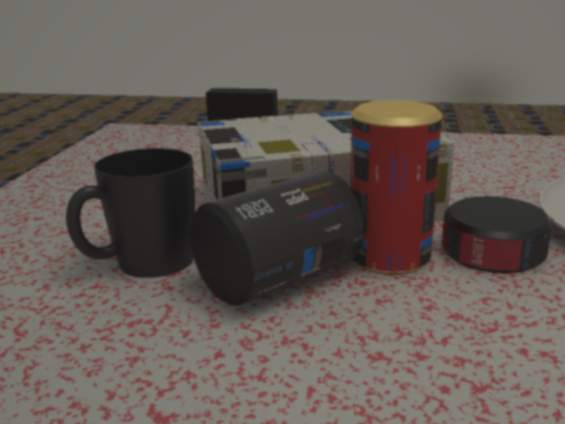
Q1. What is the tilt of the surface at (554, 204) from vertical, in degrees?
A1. approximately 66°

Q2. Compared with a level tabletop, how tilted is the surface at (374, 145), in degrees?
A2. approximately 90°

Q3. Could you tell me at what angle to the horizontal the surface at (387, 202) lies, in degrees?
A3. approximately 90°

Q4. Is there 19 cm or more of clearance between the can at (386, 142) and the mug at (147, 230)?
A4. no

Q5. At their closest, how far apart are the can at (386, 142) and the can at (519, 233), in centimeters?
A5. approximately 1 cm

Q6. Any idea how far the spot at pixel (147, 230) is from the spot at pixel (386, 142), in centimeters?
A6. approximately 18 cm

